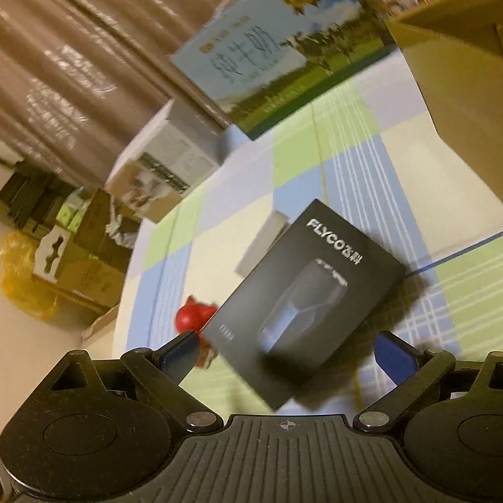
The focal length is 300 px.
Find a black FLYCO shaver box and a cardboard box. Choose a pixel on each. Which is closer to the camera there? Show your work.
Black FLYCO shaver box: pixel (322, 278), depth ≈ 17.2 cm
Cardboard box: pixel (173, 154), depth ≈ 43.2 cm
Comparison: 17.2 < 43.2
Closer: black FLYCO shaver box
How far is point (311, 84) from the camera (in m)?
0.380
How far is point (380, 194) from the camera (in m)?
0.259
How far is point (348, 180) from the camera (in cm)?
29.1
